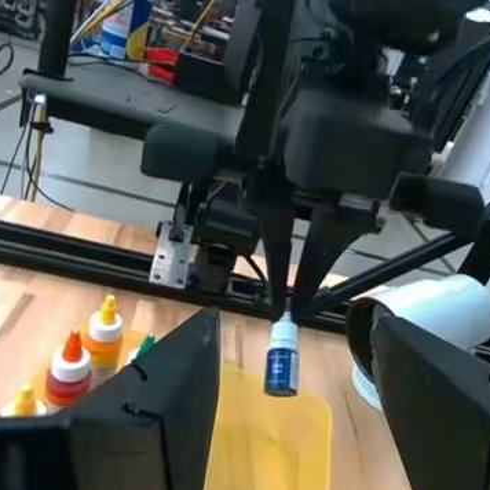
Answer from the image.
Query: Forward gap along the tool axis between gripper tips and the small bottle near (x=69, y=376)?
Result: About 18.9 centimetres along the axis.
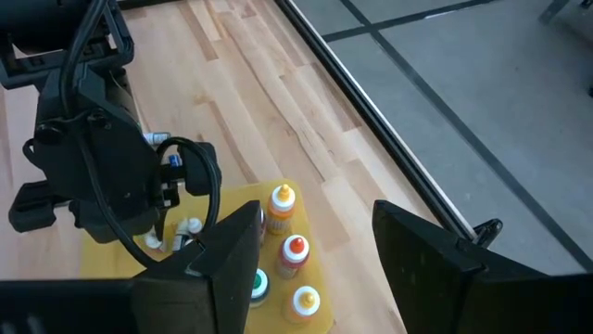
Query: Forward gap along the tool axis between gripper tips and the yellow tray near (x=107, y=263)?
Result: About 21.7 centimetres along the axis.
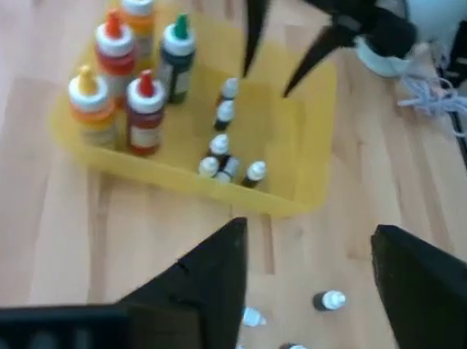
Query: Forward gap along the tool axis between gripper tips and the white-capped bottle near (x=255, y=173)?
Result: About 24.9 centimetres along the axis.
